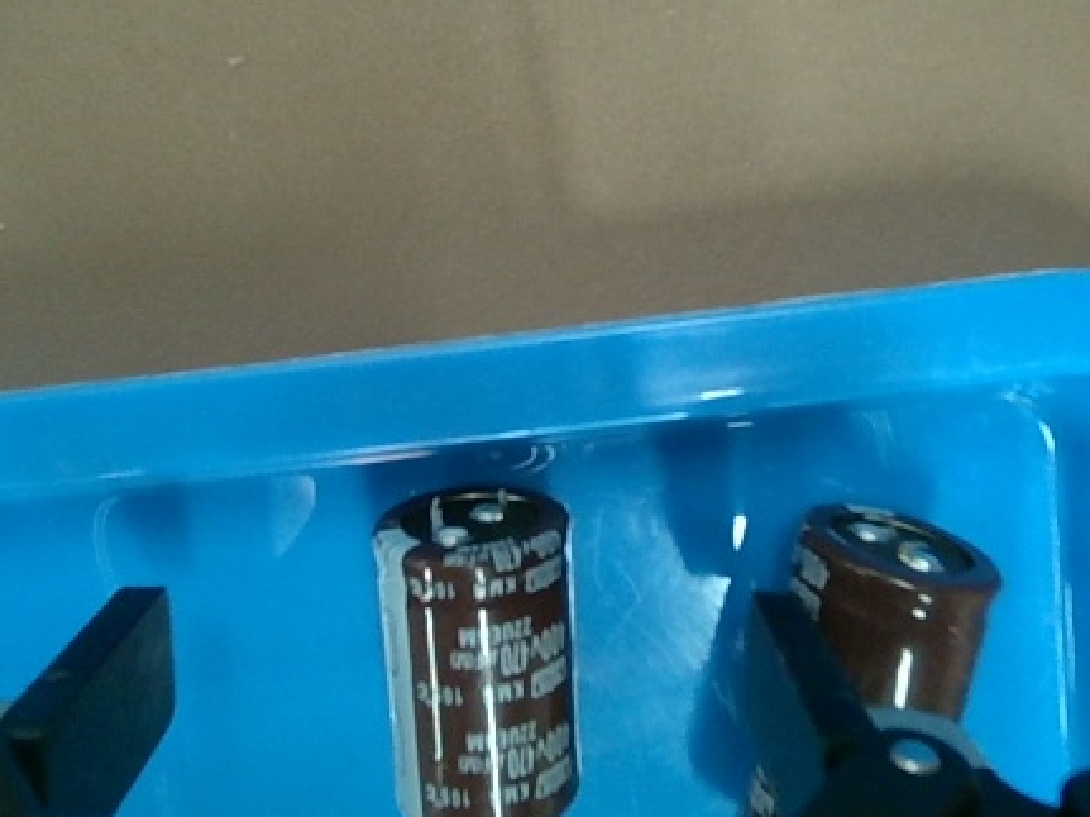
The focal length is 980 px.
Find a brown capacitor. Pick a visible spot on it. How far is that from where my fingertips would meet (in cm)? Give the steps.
Where the fingertips would meet: pixel (459, 644), depth: about 16.4 cm
Brown capacitor: pixel (479, 661), depth: about 14.0 cm
Forward = object depth - fingertip depth = 14.0 - 16.4 = -2.4 cm
Right of the fingertips: about 0.4 cm
Down from the fingertips: about -0.7 cm
Total distance = sqrt(forward^2 + right^2 + down^2) = sqrt((-2.4)^2 + 0.4^2 + (-0.7)^2) = 2.5 cm
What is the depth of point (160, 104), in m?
0.161
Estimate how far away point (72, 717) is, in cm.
11.8
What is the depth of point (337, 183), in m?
0.162
